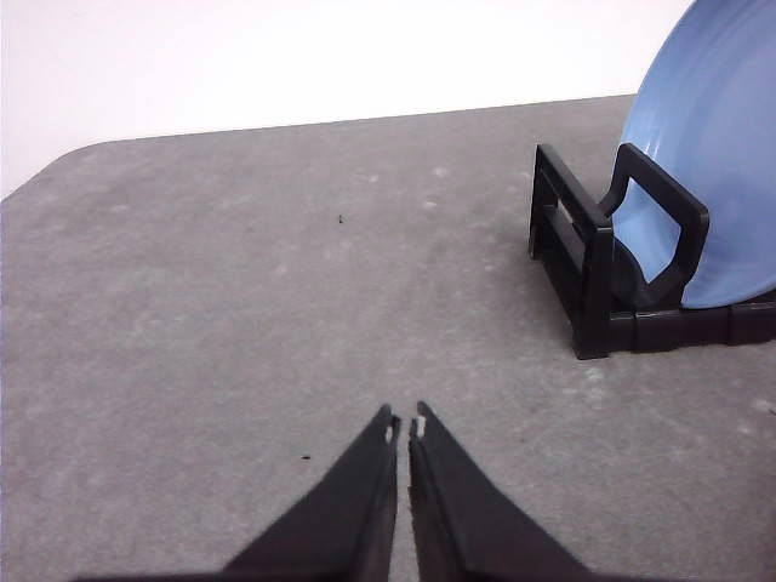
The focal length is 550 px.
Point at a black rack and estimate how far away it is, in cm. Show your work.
Pixel: (615, 309)
Endpoints: (641, 152), (659, 350)
Size in pixels = √((659 - 641)² + (350 - 152)²) = 199 px
Real size ≈ 11.8 cm
Depth = focal length · real size / size in pixels = 550 · 11.8 / 199 = 32.6 cm
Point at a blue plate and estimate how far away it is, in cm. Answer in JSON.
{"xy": [701, 118], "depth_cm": 35.0}
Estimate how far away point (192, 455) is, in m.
0.268
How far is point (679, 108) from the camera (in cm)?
36.6
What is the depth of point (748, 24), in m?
0.321
